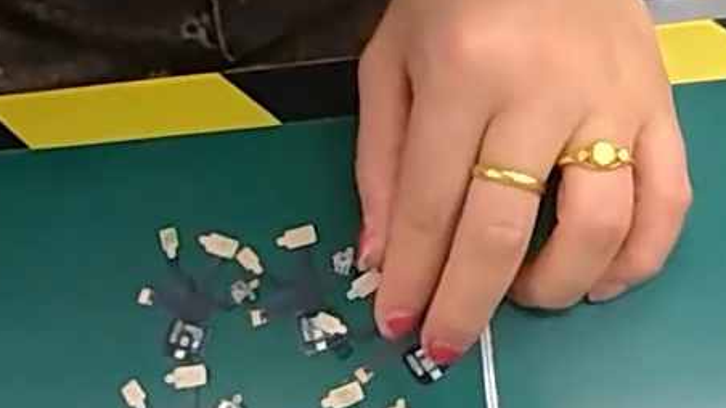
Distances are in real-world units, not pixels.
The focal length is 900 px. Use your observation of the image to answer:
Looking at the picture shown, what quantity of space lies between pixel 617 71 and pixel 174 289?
13.6cm

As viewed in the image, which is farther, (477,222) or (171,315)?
(171,315)

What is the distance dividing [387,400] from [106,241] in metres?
0.09

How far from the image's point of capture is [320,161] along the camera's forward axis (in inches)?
10.35

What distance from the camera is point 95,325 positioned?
0.860 ft

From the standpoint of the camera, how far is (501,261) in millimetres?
214

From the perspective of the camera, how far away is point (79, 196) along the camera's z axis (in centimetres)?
27.3

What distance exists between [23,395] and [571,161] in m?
0.16

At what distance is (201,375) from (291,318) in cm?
2.8

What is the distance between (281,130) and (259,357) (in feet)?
0.21

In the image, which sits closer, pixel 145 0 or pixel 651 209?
pixel 651 209

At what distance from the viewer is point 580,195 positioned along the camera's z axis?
0.688 ft

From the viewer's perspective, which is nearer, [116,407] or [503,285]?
[503,285]

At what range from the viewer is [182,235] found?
0.869ft

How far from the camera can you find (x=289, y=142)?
267 mm

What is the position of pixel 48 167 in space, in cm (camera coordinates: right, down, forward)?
(-9.1, -1.1, 27.8)

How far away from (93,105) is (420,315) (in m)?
0.12

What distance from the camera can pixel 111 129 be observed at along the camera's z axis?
280 millimetres

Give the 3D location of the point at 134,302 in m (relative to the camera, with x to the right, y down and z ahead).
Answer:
(-0.063, 0.027, 0.262)

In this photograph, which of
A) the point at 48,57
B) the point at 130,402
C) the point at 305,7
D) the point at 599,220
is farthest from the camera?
the point at 48,57

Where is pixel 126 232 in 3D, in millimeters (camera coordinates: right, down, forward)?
(-67, 8, 267)

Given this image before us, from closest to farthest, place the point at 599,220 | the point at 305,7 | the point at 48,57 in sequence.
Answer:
the point at 599,220
the point at 305,7
the point at 48,57

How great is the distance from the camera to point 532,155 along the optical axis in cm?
21.2
